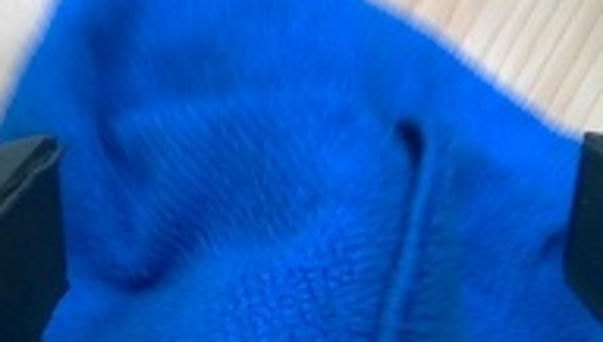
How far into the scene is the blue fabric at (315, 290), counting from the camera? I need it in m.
Roughly 0.115 m
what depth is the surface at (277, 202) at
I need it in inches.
Roughly 5.3 in
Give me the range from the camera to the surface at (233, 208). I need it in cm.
Roughly 13.3 cm
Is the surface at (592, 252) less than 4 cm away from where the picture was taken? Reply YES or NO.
NO
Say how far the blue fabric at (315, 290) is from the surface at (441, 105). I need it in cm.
Roughly 7.6 cm
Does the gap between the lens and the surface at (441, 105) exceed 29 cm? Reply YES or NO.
NO
